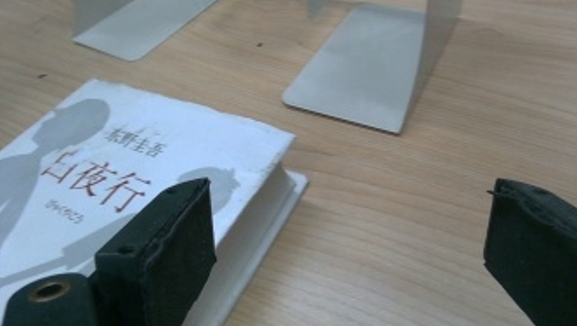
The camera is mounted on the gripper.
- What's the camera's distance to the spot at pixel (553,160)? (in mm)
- 186mm, roughly.
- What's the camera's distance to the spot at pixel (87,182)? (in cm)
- Looks like 17.7cm.
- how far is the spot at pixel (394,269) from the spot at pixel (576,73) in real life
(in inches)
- I get 6.9in.
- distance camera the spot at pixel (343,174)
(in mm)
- About 207mm.
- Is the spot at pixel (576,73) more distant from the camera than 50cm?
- no
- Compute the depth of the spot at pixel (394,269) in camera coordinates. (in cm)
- It's 16.8cm away.
